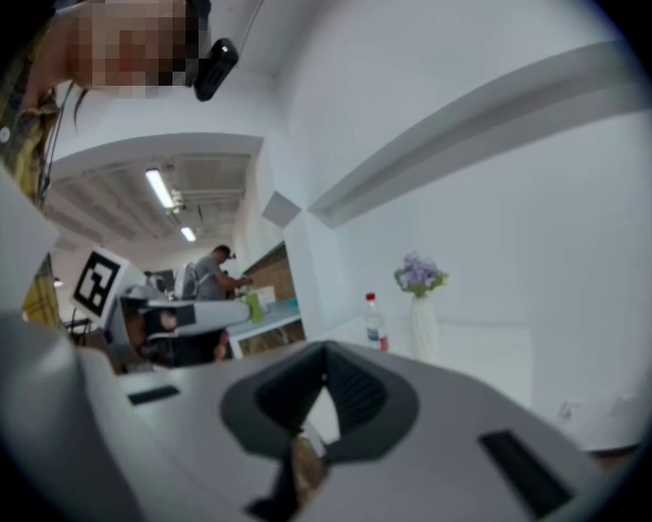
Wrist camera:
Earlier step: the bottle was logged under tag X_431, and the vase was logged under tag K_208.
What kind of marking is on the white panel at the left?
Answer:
A black and white square marker pattern
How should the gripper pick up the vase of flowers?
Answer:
Grip the vase body gently and keep it upright
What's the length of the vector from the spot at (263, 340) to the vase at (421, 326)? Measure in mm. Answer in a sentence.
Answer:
Between the spot at (263, 340) and the vase at (421, 326), the distance is 2940 mm.
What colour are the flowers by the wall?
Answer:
Purple
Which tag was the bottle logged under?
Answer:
X_431
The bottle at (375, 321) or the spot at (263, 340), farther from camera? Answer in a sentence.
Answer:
Of the bottle at (375, 321) and the spot at (263, 340), the one with the larger depth is the spot at (263, 340).
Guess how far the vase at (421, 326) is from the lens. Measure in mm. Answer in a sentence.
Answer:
The vase at (421, 326) has a depth from the camera of 366 mm.
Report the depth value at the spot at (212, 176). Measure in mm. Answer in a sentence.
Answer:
The spot at (212, 176) lies at roughly 2571 mm from the camera.
